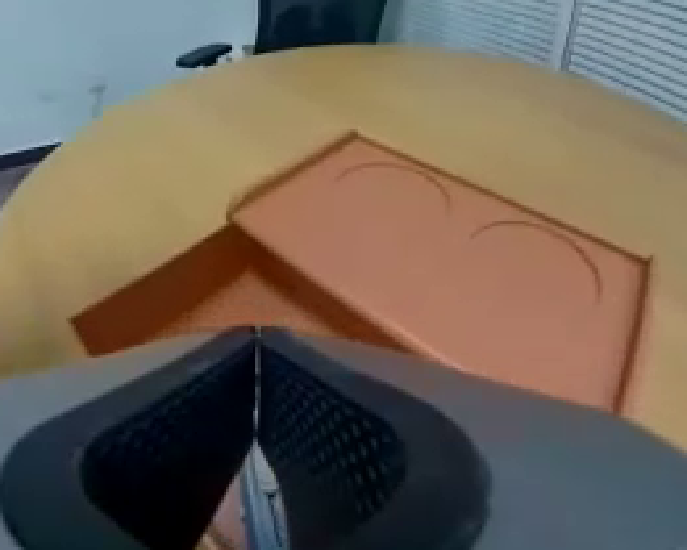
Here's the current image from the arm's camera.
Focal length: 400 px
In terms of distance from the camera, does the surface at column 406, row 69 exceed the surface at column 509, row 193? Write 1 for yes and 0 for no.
1

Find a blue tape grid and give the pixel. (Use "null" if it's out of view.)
null

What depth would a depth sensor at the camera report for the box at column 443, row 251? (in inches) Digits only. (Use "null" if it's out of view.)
9.5

